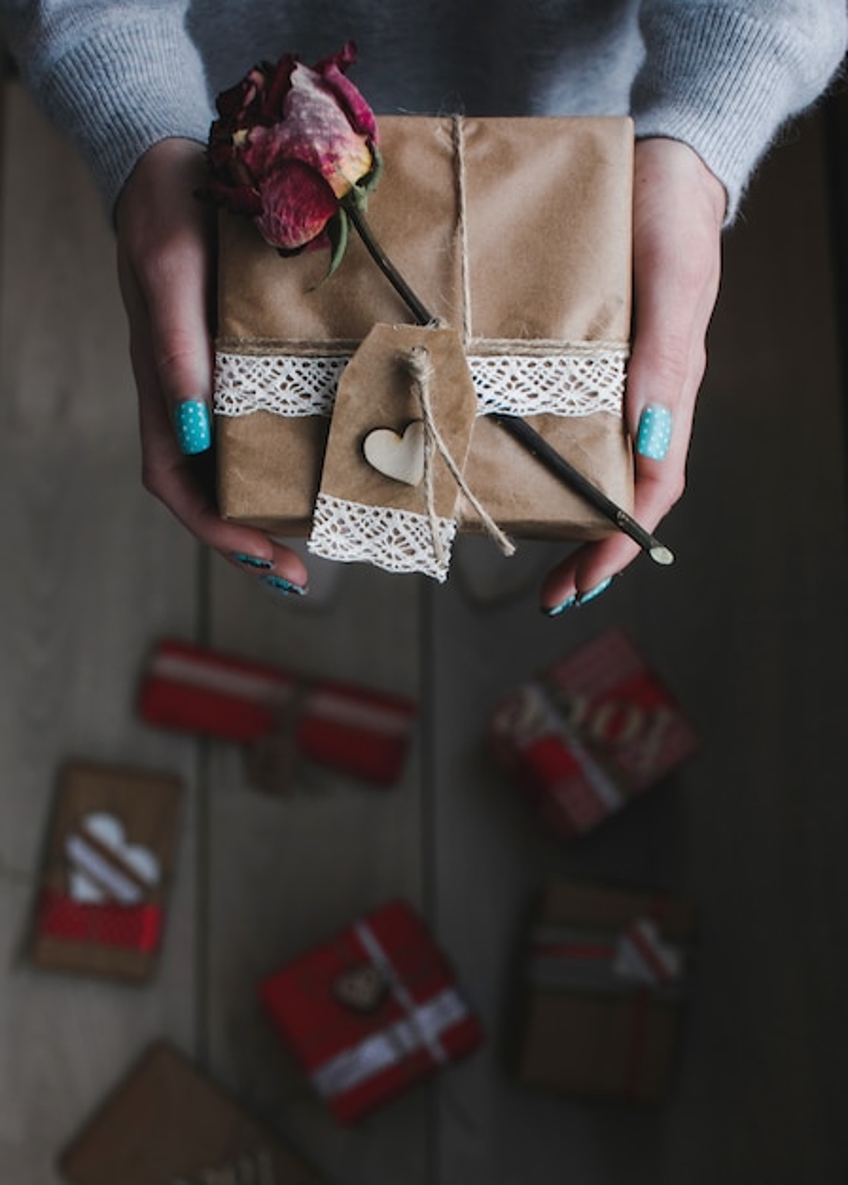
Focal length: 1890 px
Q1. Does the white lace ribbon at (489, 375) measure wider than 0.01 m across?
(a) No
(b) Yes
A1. (b) Yes

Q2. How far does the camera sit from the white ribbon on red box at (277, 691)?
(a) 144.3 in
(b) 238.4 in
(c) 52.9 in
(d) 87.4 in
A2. (c) 52.9 in

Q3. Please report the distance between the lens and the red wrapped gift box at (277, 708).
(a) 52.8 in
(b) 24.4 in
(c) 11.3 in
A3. (a) 52.8 in

